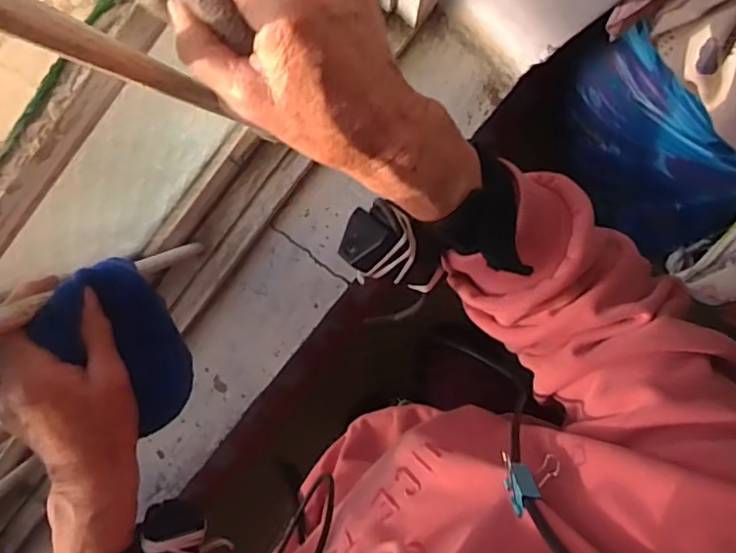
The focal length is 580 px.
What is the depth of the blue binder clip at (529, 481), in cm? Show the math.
Endpoints: (551, 454), (518, 517)
Actual size: about 3.7 cm
Size in pixels = sqrt((551 - 518)^2 + (517 - 454)^2) = 71 px
Depth = focal length * actual size / size in pixels = 580 * 3.7 / 71 = 30.2 cm
